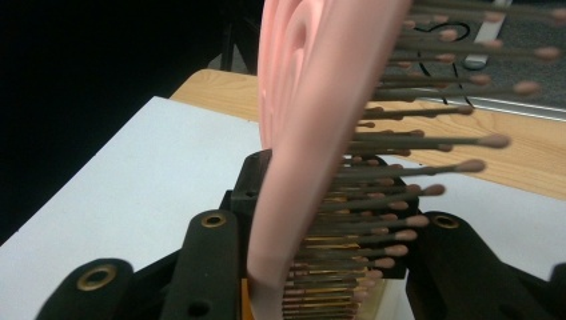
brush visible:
Yes.
